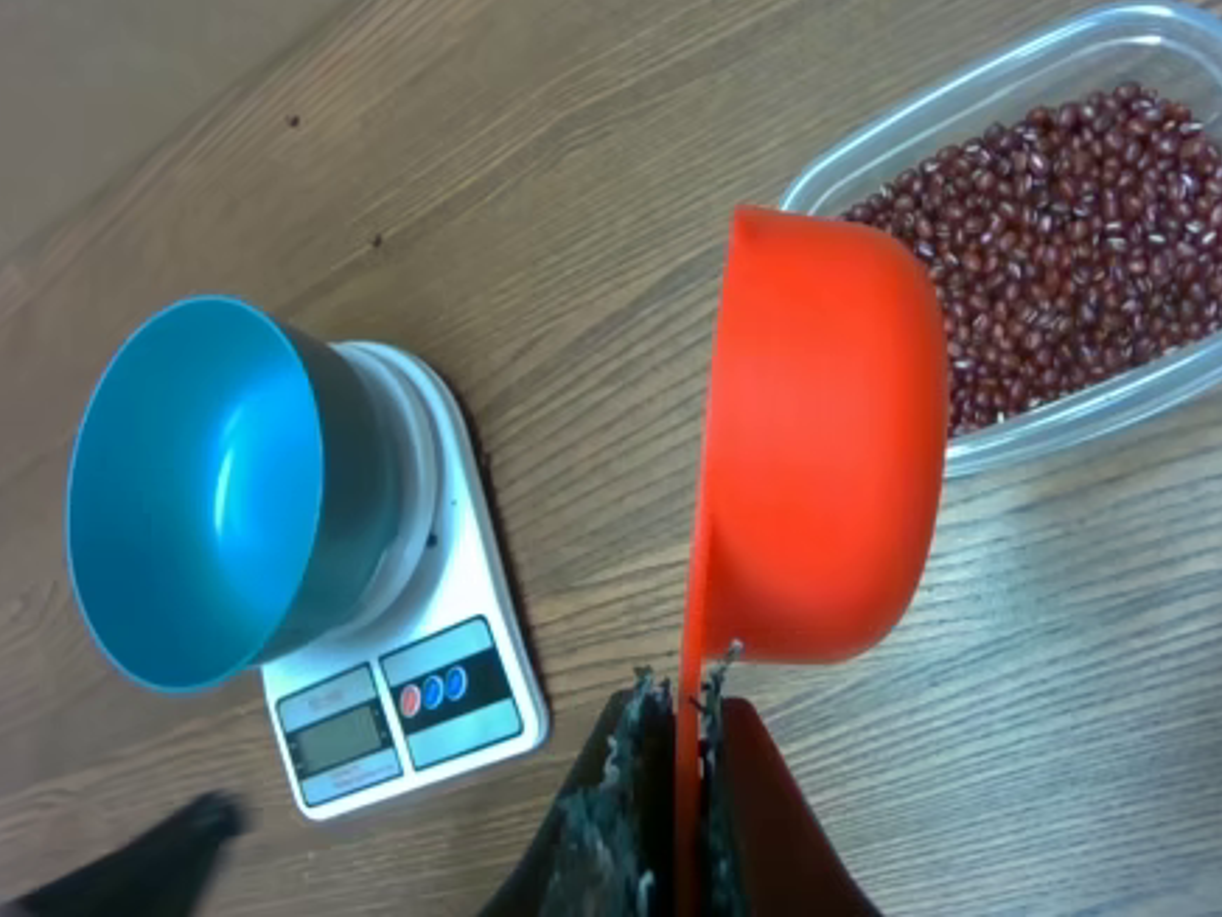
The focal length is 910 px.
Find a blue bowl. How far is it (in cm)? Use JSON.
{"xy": [236, 480], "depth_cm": 45.6}
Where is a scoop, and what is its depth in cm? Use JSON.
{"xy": [828, 396], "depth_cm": 9.2}
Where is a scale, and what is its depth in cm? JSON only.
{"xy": [404, 696], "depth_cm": 42.2}
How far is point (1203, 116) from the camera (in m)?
0.28
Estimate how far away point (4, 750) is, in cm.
58.3
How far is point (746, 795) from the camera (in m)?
0.07
